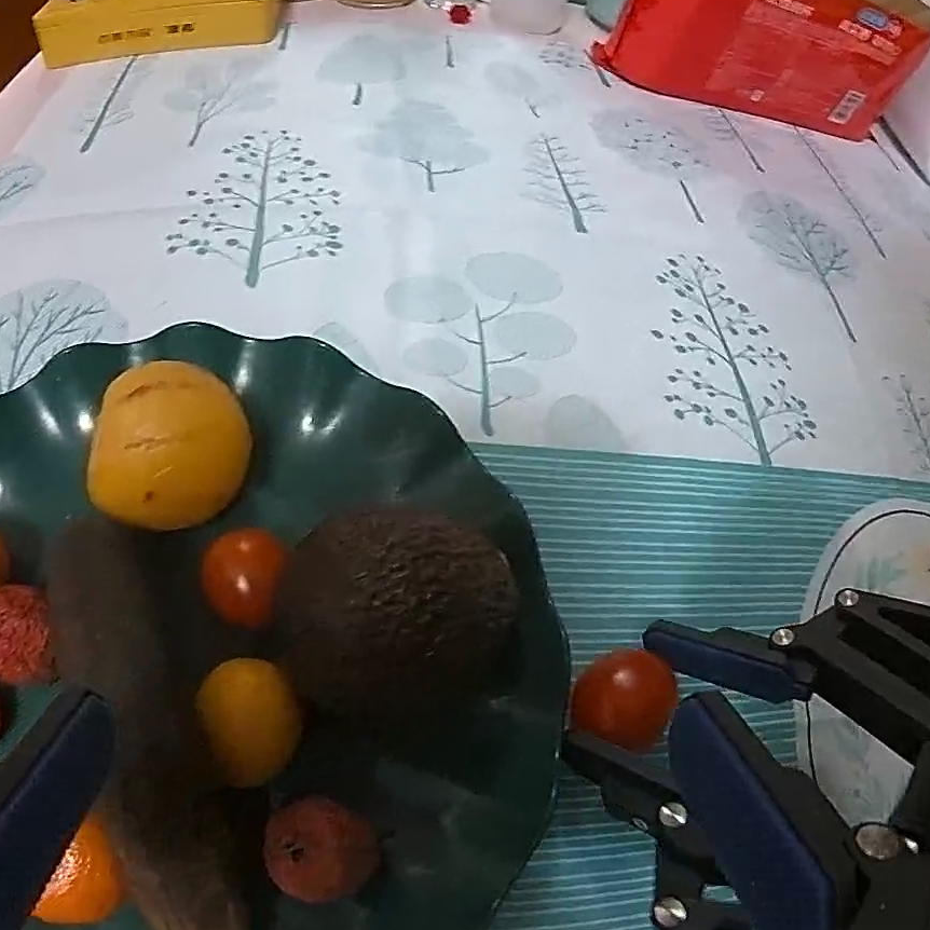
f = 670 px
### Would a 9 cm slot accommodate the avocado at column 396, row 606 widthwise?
Yes

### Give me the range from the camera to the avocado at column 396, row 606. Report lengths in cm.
Looks like 15.6 cm.

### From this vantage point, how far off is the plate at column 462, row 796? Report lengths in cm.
Somewhere near 17.8 cm.

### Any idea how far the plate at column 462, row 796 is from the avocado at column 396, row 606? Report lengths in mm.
66 mm

